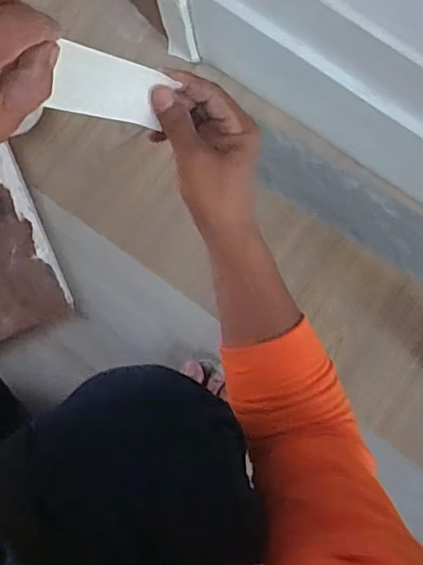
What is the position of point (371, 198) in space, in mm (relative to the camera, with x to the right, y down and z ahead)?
(222, -117, 703)

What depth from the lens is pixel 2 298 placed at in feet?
2.395

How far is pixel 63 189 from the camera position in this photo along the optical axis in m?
0.741

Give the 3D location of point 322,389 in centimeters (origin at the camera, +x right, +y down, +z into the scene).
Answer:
(9.6, 9.1, 44.9)

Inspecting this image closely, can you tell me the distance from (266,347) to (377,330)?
0.308m

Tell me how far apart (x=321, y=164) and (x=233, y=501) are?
475 mm

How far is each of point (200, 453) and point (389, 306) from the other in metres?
0.388

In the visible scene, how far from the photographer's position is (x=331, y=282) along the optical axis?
2.297ft

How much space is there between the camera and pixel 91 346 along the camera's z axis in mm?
726

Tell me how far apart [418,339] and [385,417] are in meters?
0.117

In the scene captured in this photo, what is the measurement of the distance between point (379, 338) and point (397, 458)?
0.158 metres

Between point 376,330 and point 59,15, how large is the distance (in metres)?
0.638

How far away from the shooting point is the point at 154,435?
439mm

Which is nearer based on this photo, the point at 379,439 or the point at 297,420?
the point at 297,420

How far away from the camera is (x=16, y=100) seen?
29.1 cm

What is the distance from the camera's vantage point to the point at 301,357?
447 mm

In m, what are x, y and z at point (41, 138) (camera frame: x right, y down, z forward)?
(-0.245, -0.208, 0.741)

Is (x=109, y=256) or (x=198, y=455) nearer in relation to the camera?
(x=198, y=455)

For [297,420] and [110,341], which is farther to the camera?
[110,341]

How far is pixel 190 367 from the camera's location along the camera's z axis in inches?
27.58

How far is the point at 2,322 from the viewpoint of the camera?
73.0 cm
